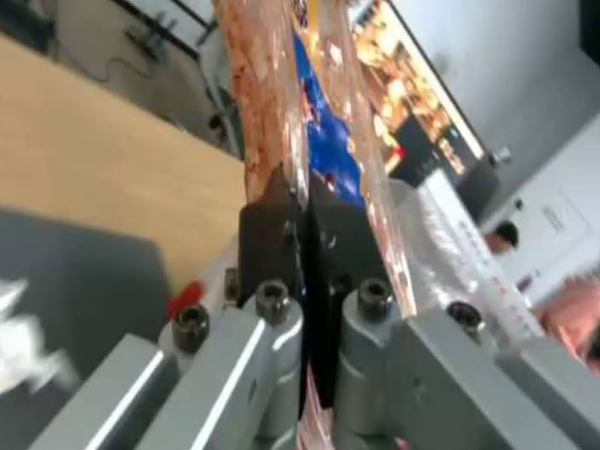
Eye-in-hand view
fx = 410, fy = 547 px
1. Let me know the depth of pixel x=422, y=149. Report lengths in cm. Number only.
157.1
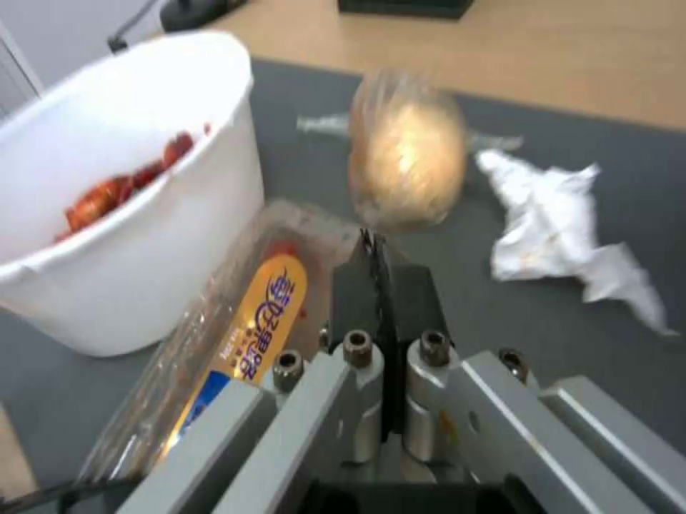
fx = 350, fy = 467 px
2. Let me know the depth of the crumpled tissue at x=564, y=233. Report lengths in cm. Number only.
20.6
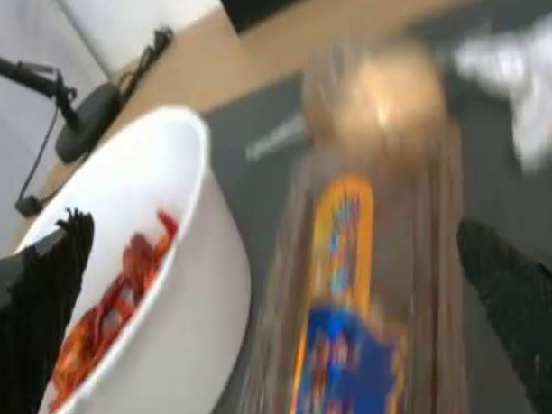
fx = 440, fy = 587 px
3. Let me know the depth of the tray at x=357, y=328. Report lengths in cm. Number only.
25.6
